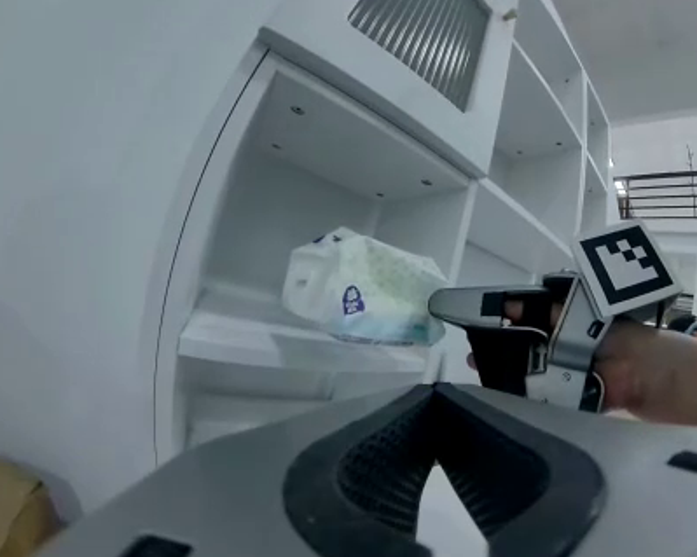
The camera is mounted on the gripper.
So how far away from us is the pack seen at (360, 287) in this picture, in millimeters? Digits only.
211
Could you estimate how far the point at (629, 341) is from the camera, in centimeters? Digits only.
10.6
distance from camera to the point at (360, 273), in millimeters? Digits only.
212
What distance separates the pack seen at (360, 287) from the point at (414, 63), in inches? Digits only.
9.8
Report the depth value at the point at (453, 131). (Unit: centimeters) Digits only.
25.7
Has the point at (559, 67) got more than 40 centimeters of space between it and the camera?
yep
